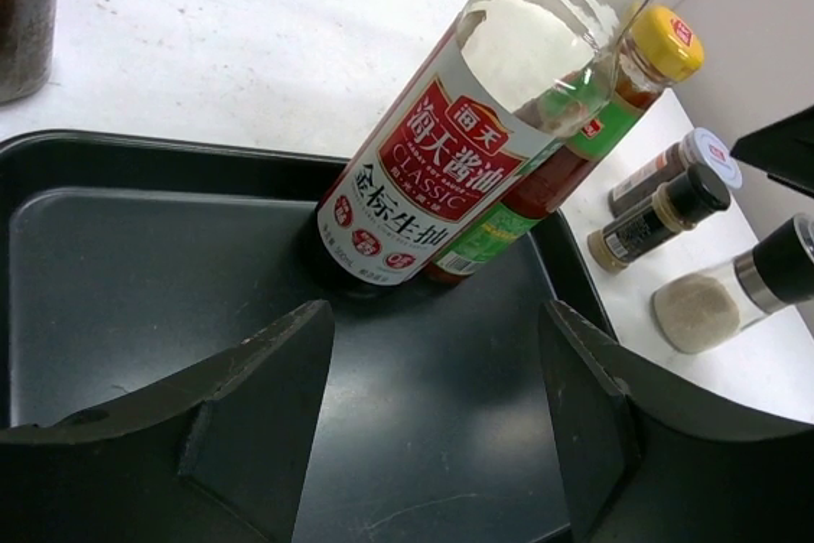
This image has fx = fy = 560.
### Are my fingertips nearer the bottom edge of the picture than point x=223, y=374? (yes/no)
No

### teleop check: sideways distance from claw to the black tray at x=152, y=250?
Left by 0.133 metres

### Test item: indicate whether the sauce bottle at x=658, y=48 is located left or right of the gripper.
Right

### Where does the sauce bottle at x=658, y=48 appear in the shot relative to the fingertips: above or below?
Above

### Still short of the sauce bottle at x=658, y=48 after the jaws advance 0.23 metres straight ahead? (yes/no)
No

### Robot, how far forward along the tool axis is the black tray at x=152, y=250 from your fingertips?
0.082 metres

